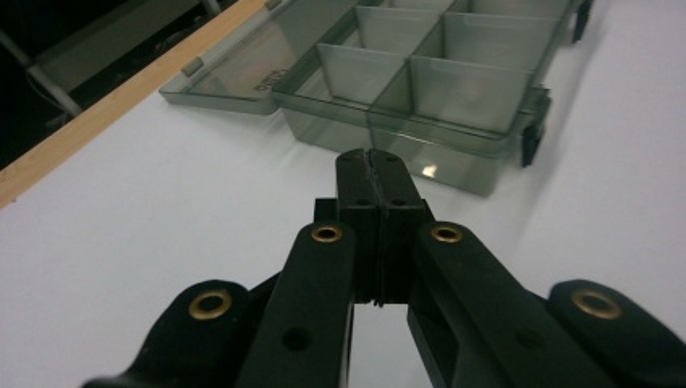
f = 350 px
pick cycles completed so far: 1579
Input: closest to cam between point 594,122 and point 659,316?
Output: point 659,316
Input: How far is point 117,44 from where the picture was taken in centimeters? No need to be exact. Don't use digits.
Output: one hundred forty-one centimetres
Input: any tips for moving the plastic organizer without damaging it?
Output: Hold it by the sturdy outer walls of the base and avoid pulling on the lid or its hinges.
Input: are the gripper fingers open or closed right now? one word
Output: Closed
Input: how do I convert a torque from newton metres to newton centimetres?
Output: Multiply the newton metre value by 100 to get newton centimetres.
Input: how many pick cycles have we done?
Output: We've completed 1579 pick cycles so far.
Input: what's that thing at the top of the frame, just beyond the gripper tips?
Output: It's a translucent grey plastic organizer box with compartments.
